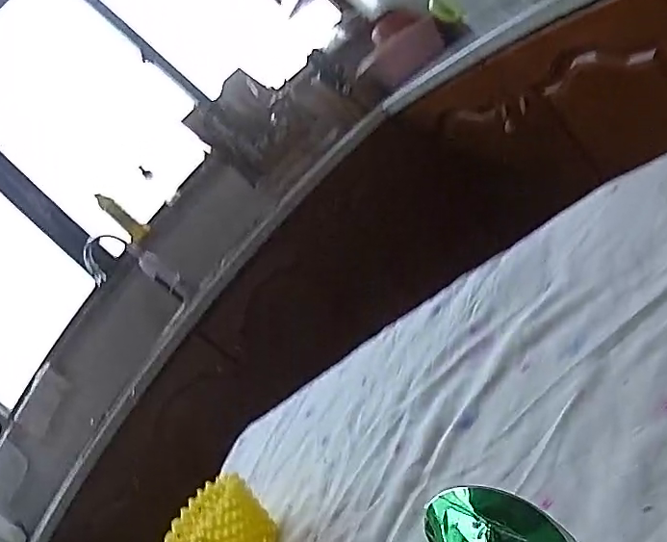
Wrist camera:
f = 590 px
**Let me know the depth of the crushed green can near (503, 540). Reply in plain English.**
Looks like 0.11 meters.

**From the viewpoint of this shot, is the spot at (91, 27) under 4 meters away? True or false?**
true

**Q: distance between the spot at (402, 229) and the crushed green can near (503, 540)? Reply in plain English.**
roughly 1.42 meters

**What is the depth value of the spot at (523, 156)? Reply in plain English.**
It's about 1.20 meters away.

